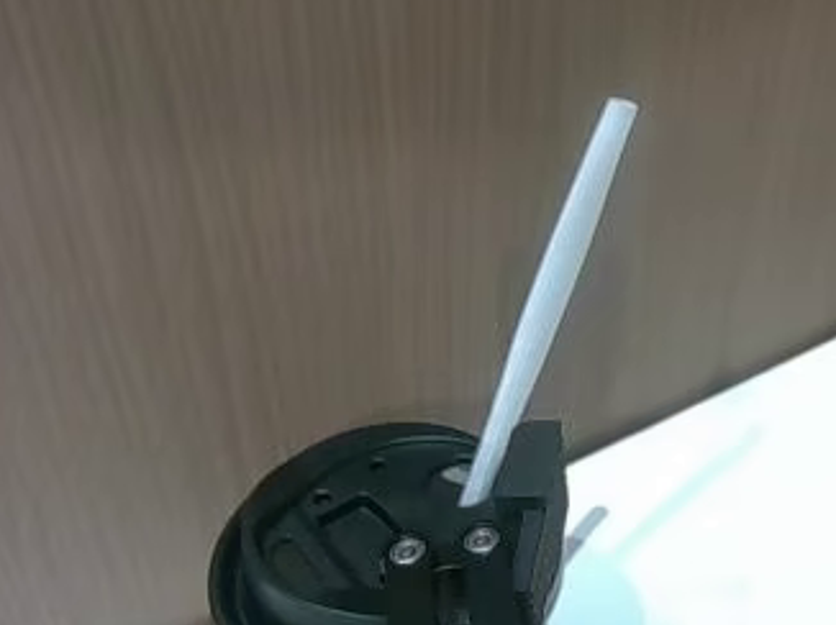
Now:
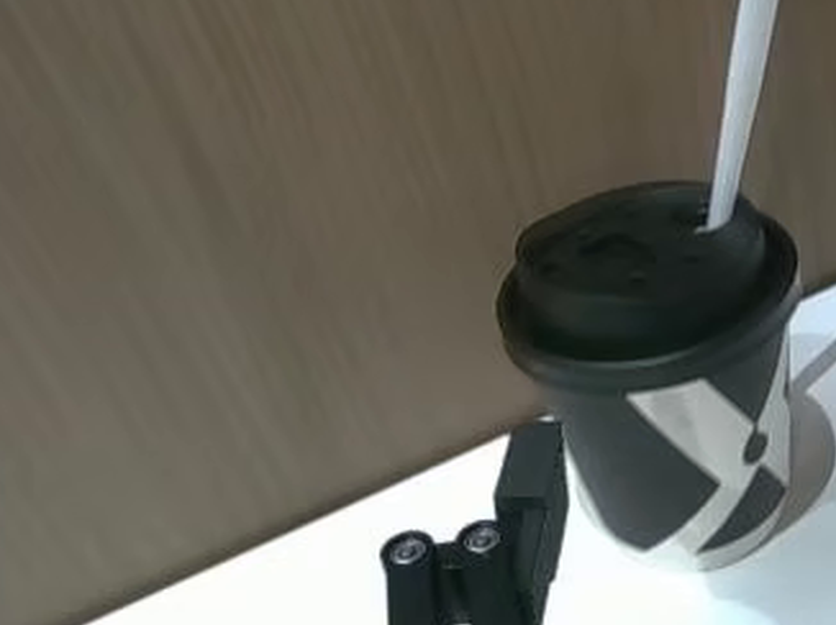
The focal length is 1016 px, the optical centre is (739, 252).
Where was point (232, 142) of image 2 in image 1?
out of view
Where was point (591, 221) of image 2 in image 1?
[330, 474]
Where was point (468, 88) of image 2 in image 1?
[190, 289]
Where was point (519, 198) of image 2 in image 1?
[235, 400]
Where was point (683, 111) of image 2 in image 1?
[433, 307]
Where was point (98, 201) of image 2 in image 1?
out of view
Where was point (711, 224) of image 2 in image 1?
[470, 496]
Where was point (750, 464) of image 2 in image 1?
out of view
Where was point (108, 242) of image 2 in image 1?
out of view
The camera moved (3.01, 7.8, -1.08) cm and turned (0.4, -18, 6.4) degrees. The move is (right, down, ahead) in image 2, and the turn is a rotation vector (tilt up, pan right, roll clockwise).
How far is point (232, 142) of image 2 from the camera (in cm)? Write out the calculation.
Same point in image 1: out of view, so can't triangulate
Depth by eye ≈ 30.0 cm
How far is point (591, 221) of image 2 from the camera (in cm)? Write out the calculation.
Same point in image 1: (330, 474)
Lens distortion: small
With the camera's turn undone = (330, 474) rotated by (-0.4, 18, -6.4) degrees = (693, 491)
Parallax in y = 491 − 221 = 270 px
Pixels from centre = 491 − 252 = 239 px
Depth = (focal length × move down − pixels from centre × move ahead) ÷ parallax = (1016 × 7.8 − 239 × (-1.08)) ÷ 270 = (7924.8 − (-258.12)) ÷ 270 = 8182.92 ÷ 270 = 30.3 cm
